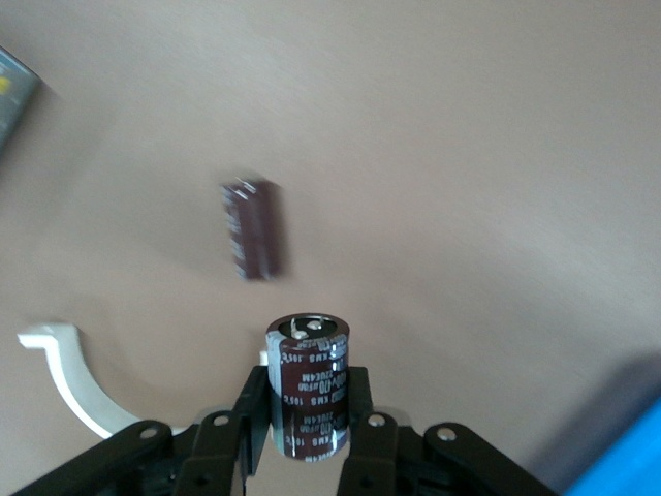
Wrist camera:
In camera coordinates, the spot at 208,149 has a depth of 26.3 centimeters.
The estimated depth of the dark cylindrical electrolytic capacitor at 307,389 from the camera is 13.9 centimeters.
Checking the spot at 129,398 against the spot at 298,171, the farther from the camera turns out to be the spot at 129,398.
The depth of the small dark-brown block at 252,227 is 24.8 centimeters.
The depth at the spot at 533,425 is 28.9 centimeters.
In this photo, of the spot at 239,434 and the spot at 265,375, the more distant one is the spot at 265,375.
